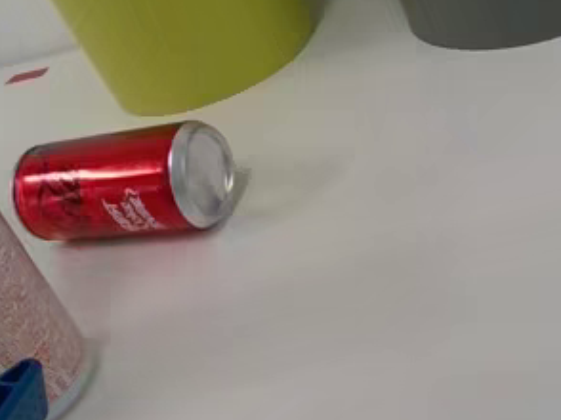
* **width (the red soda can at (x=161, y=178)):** 0.05 meters.
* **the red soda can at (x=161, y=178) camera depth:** 0.34 meters.
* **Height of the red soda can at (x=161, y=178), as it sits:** 0.05 meters.
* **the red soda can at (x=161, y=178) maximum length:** 0.11 meters.
